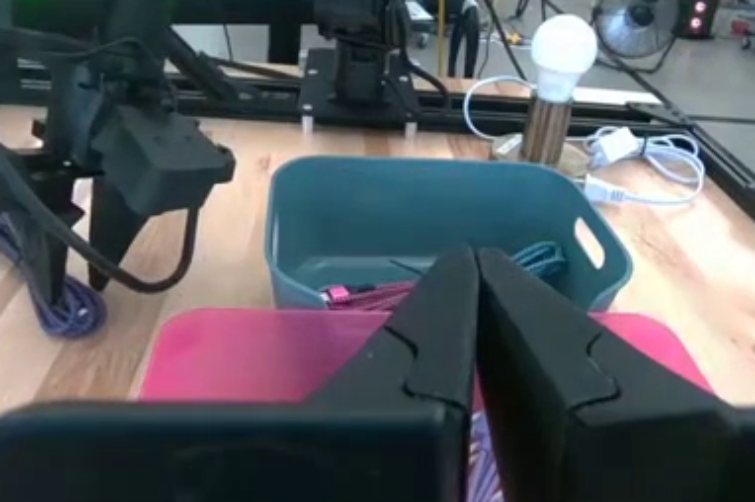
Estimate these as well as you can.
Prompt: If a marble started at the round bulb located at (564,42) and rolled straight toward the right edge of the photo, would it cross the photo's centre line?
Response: no

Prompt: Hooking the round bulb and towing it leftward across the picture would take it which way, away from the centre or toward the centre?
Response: toward the centre

